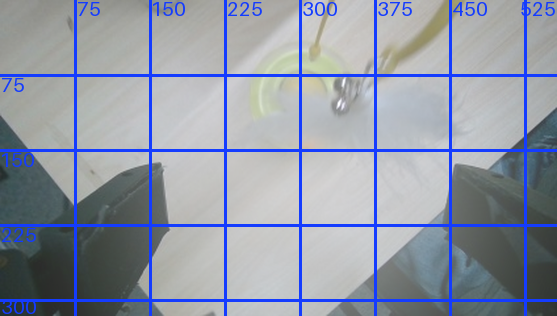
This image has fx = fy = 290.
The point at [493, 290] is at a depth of 30.4 cm.
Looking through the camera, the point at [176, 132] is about 27.8 cm away.
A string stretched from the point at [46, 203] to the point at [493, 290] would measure 113.7 cm.
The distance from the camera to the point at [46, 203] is 89.9 cm.
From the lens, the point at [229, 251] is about 27.1 cm away.
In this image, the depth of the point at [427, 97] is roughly 27.3 cm.
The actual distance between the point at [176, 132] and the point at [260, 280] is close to 16.4 cm.
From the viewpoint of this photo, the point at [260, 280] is 26.9 cm away.
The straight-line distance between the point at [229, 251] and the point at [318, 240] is 8.6 cm.
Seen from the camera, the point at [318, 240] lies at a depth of 27.0 cm.
